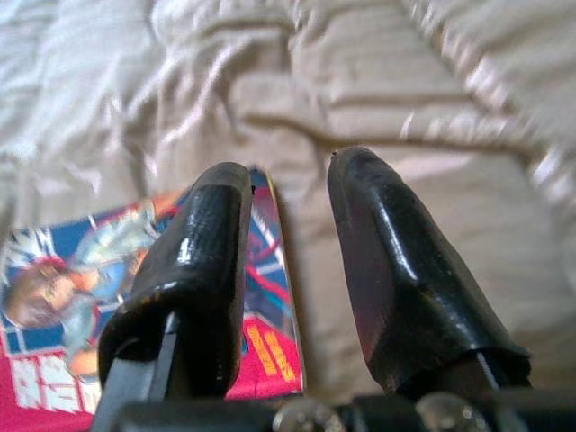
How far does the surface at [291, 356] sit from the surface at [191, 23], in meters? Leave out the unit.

0.362

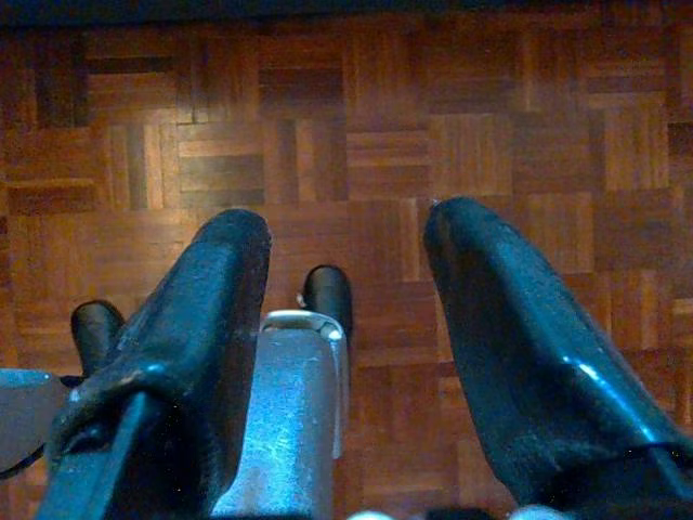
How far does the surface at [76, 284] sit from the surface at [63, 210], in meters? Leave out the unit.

0.114

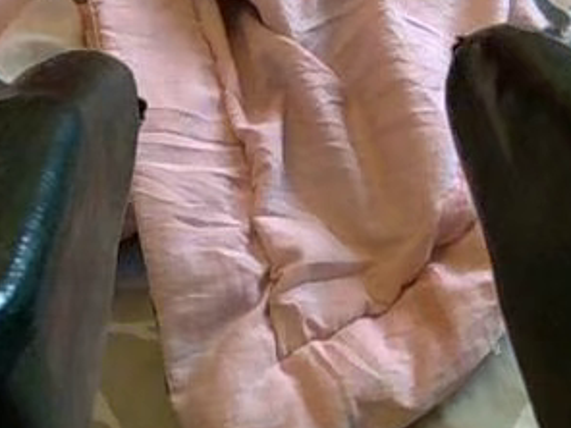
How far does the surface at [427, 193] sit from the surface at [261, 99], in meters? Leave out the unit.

0.085

